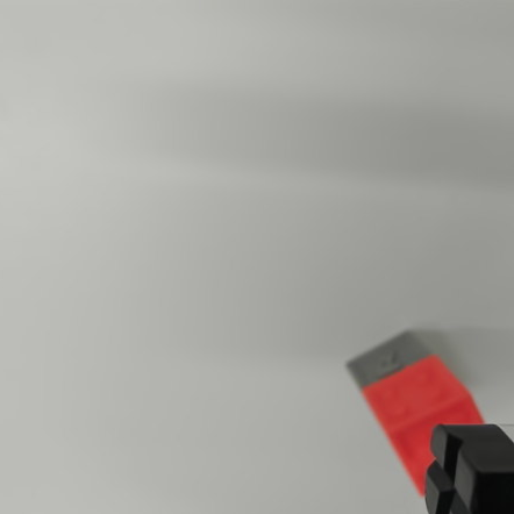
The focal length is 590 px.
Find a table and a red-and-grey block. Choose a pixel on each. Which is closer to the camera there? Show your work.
Table: pixel (118, 233), depth ≈ 43.0 cm
Red-and-grey block: pixel (414, 395), depth ≈ 37.1 cm
Compare the depths: 37.1 < 43.0
Closer: red-and-grey block
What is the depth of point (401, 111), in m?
0.407
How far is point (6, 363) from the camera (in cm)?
45.8
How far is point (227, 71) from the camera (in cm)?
40.0
